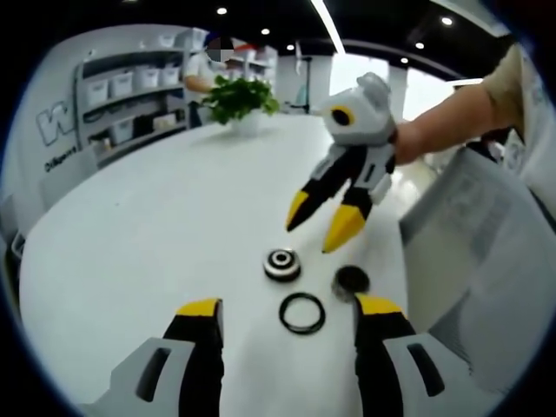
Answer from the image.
**Question:** From where this photo was taken, how far away is point (367, 173)? (Unit: centimetres)
**Answer:** The camera is separated from point (367, 173) by 17.0 cm.

**Question:** From where this photo was taken, how far away is point (385, 157)? (Unit: centimetres)
**Answer:** The camera is separated from point (385, 157) by 16.5 cm.

**Question:** From where this photo was taken, how far away is point (153, 318)? (Unit: centimetres)
**Answer:** The camera is separated from point (153, 318) by 14.2 cm.

